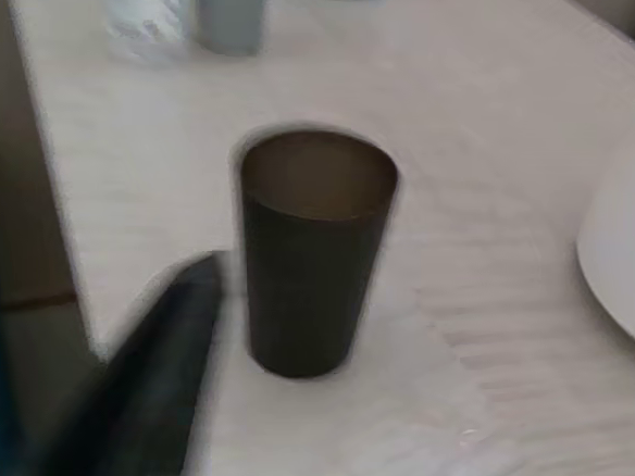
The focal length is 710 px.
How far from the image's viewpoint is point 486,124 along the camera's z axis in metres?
0.628

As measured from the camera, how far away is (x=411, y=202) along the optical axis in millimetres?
520

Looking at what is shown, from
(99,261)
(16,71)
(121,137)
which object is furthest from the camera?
(16,71)

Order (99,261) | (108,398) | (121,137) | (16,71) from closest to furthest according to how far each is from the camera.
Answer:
(108,398) → (99,261) → (121,137) → (16,71)

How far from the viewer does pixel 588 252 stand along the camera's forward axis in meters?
0.441

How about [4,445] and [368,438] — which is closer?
[368,438]

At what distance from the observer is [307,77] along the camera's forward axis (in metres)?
0.663

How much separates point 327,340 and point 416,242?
148mm

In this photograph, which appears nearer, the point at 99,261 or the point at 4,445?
the point at 99,261

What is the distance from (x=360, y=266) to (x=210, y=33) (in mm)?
411

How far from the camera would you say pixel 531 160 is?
0.588 metres

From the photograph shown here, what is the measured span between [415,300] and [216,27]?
1.163 ft

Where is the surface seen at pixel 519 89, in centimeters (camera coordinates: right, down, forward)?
(19.9, -14.5, 69.4)

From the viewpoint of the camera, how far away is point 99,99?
23.35 inches

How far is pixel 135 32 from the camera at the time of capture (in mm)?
627

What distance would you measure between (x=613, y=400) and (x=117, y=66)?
486mm

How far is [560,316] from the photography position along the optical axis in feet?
1.433

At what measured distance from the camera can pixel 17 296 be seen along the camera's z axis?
1.433 m

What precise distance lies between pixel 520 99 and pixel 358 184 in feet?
1.255

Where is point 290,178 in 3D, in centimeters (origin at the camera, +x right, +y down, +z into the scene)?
(-1.2, -2.8, 35.2)

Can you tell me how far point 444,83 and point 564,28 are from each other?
26.0 cm

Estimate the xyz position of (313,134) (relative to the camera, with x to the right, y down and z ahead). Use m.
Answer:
(-0.001, -0.050, 0.354)
